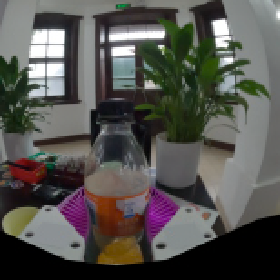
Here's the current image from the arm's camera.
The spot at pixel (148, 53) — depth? 0.503 metres, roughly.
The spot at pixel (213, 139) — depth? 3.120 metres, roughly.
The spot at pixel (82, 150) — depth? 2.859 metres, roughly.
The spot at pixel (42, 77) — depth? 2.722 metres, roughly.
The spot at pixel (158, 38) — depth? 3.072 metres, roughly.
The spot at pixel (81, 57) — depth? 2.978 metres, roughly.
